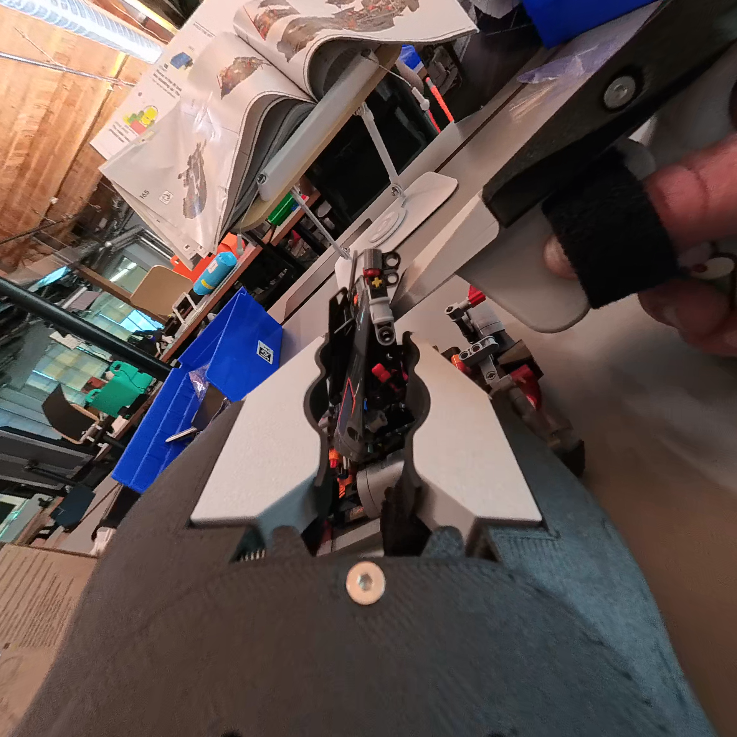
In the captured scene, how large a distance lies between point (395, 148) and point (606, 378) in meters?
1.362

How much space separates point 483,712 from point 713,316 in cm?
14.0

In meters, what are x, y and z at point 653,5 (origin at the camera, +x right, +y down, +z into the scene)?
(0.302, -0.384, 0.328)

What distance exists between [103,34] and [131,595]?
4.775 meters

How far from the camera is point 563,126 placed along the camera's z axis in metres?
0.082

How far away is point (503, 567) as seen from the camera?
5.1 cm

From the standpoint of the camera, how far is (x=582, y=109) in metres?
0.078

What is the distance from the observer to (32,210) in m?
4.798

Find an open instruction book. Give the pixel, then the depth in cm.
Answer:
(247, 103), 32.7 cm

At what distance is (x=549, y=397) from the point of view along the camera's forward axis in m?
0.174

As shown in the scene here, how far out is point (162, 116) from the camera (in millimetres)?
438

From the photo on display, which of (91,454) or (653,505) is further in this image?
(91,454)

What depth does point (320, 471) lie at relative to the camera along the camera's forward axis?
72 millimetres

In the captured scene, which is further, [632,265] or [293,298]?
[293,298]

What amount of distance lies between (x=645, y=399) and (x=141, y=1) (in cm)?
469.1

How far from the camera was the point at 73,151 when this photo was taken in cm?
449.9

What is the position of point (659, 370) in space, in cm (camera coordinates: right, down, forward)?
(13.7, 0.1, 14.5)

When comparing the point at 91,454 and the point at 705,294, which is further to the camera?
the point at 91,454
